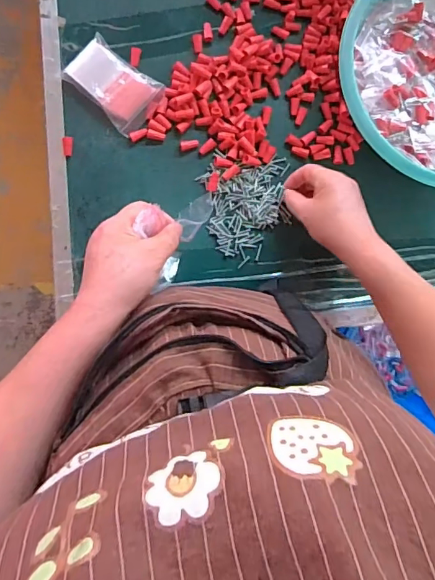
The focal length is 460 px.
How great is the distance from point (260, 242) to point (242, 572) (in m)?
0.395

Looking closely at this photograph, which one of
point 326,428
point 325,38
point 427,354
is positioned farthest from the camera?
point 325,38

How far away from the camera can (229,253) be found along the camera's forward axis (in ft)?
1.860

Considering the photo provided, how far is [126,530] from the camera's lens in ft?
0.722

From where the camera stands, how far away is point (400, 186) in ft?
1.856

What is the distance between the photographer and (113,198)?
1.823ft

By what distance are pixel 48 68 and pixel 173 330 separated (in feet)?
1.200

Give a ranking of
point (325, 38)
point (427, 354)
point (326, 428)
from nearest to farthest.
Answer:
1. point (326, 428)
2. point (427, 354)
3. point (325, 38)

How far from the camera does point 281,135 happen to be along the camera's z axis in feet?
1.801

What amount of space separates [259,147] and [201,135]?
2.87 inches

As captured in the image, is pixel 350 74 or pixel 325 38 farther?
pixel 325 38

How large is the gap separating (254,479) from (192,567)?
3.8cm

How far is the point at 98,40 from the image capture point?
0.513 meters

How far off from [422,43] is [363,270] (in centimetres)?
29.2

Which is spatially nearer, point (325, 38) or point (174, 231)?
point (174, 231)

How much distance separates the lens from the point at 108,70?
51.1 centimetres

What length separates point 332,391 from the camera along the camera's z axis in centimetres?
28.8

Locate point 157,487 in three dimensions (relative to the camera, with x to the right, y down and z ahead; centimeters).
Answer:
(-2.4, 7.9, 22.9)

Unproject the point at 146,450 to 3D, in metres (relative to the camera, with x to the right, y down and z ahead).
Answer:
(-0.034, 0.073, 0.259)

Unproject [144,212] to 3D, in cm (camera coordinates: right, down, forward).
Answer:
(-6.7, -7.7, 42.6)

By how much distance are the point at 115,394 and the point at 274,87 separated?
39.4 cm

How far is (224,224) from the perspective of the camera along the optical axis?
22.00 inches
